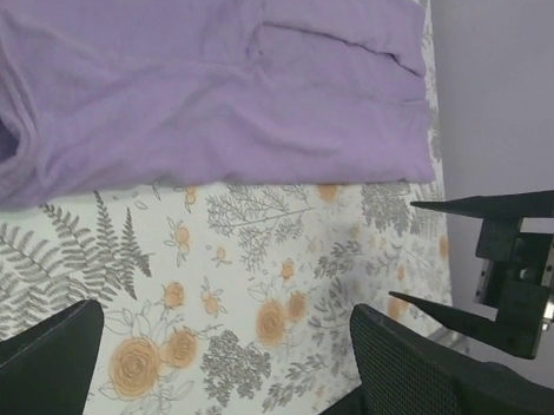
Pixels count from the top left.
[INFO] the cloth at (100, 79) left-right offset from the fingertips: left 0.076 m
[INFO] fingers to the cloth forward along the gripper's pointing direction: 0.178 m
